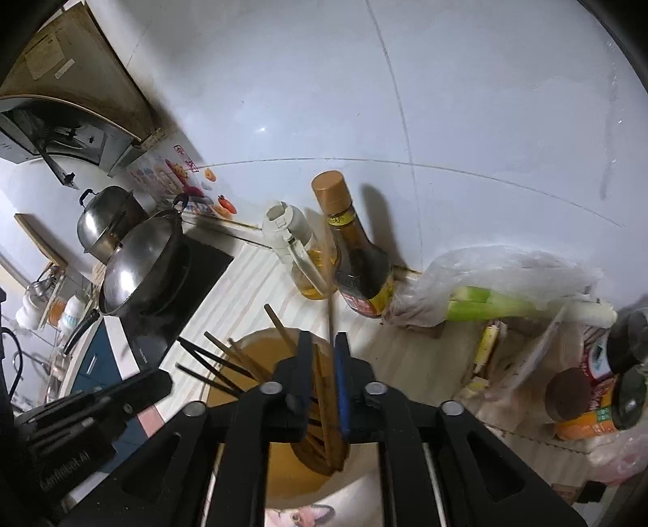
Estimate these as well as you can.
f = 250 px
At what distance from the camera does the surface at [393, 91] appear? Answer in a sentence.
The distance between the lens and the surface at [393, 91] is 15.1 cm.

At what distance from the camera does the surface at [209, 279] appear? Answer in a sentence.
The distance between the lens and the surface at [209, 279] is 58.2 cm.

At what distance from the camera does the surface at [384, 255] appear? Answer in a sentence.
The distance between the lens and the surface at [384, 255] is 31.7 cm.

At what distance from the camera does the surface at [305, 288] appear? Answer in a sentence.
The distance between the lens and the surface at [305, 288] is 41.9 cm.

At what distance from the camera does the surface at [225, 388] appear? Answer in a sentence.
The distance between the lens and the surface at [225, 388] is 18.6 cm.

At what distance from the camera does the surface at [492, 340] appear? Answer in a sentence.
The distance between the lens and the surface at [492, 340] is 17.5 cm.

